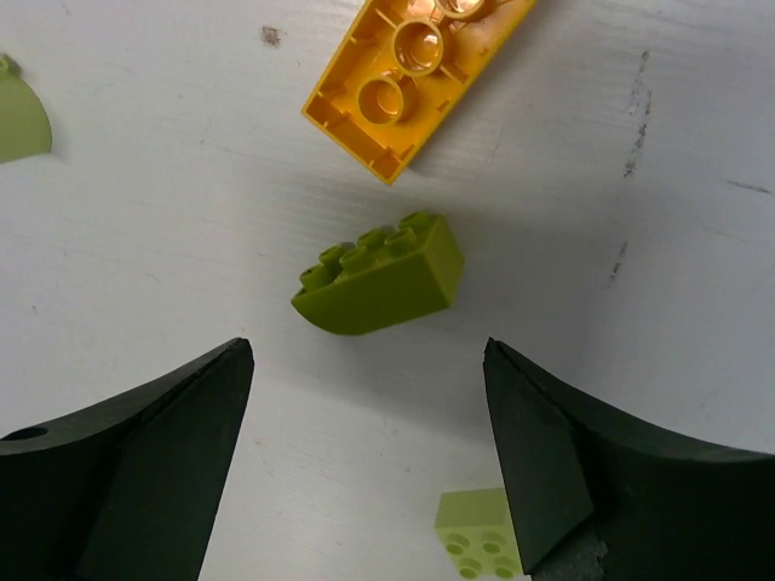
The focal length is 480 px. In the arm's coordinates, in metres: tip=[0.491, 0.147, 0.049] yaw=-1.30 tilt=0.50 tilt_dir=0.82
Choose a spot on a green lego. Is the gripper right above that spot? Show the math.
Green lego: pixel (383, 281)
Where the gripper would land: (393, 306)
Offset right in the image ≈ 0.006 m, ignoring height (the point only appears left of the landing spot because of the viewpoint)
Offset up in the image ≈ 0.025 m
Image right, in the arm's axes = (cos(yaw), sin(yaw)) = (cos(-1.30), sin(-1.30)) = (0.267, -0.964)
Image up, in the arm's axes = (-sin(yaw), cos(yaw)) = (0.964, 0.267)
Move = offset right × image right + offset up × image up = 0.006 × (0.267, -0.964) + 0.025 × (0.964, 0.267) = (0.026, 0.001) m
Goal = tip + move = (0.491, 0.147) + (0.026, 0.001) = (0.517, 0.148) m
Length of the move = √(0.026² + 0.001²) = 0.026 m
Lined up (within 0.02 m)? 0.026 ≥ 0.02, so no
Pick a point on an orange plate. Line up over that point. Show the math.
Orange plate: pixel (407, 59)
Where the gripper would land: (393, 306)
Offset right in the image ≈ 0.008 m
Offset up in the image ≈ 0.083 m
Image right, in the arm's axes = (cos(yaw), sin(yaw)) = (cos(-1.30), sin(-1.30)) = (0.267, -0.964)
Image up, in the arm's axes = (-sin(yaw), cos(yaw)) = (0.964, 0.267)
Move = offset right × image right + offset up × image up = 0.008 × (0.267, -0.964) + 0.083 × (0.964, 0.267) = (0.082, 0.014) m
Goal = tip + move = (0.491, 0.147) + (0.082, 0.014) = (0.573, 0.161) m
Length of the move = √(0.082² + 0.014²) = 0.083 m
Lined up to begin with (within 0.02 m)? 0.083 ≥ 0.02, so no
